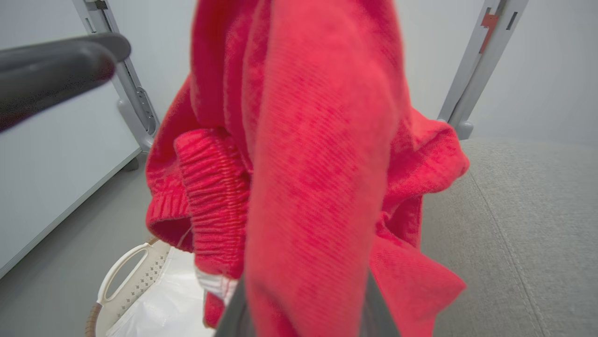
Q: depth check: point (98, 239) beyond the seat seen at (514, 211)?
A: yes
